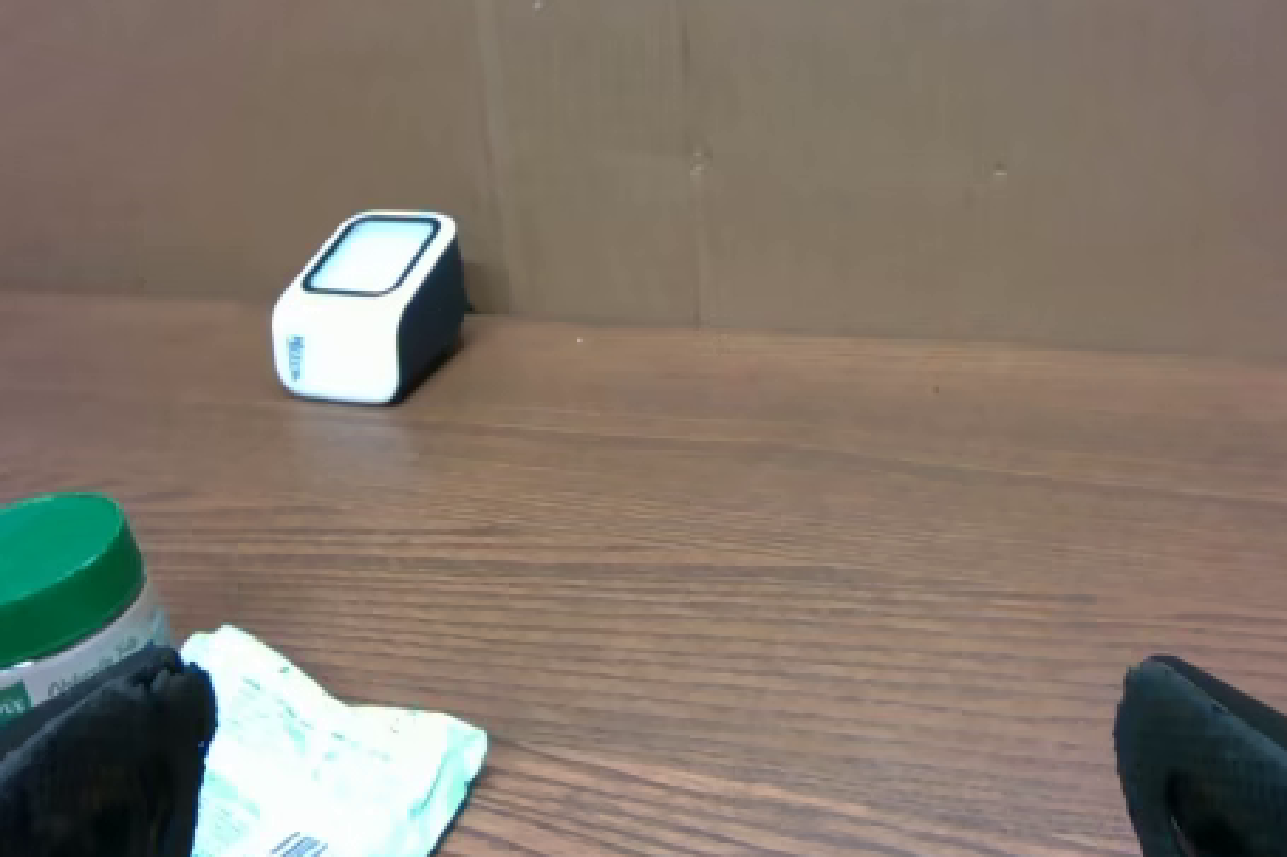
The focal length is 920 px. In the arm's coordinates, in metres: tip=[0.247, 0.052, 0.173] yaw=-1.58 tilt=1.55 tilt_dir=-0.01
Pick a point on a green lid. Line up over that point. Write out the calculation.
Green lid: pixel (26, 578)
Where the gripper would land: below the image
Offset right in the image ≈ -0.212 m
Offset up in the image ≈ 0.156 m
Image right, in the arm's axes = (cos(yaw), sin(yaw)) = (cos(-1.58), sin(-1.58)) = (-0.009, -1.000)
Image up, in the arm's axes = (-sin(yaw), cos(yaw)) = (1.000, -0.009)
Move = offset right × image right + offset up × image up = -0.212 × (-0.009, -1.000) + 0.156 × (1.000, -0.009) = (0.158, 0.211) m
Target = tip + move = (0.247, 0.052) + (0.158, 0.211) = (0.405, 0.263) m
Distance to move = √(0.158² + 0.211²) = 0.264 m
Already lined up (within 0.02 m)? 0.264 ≥ 0.02, so no
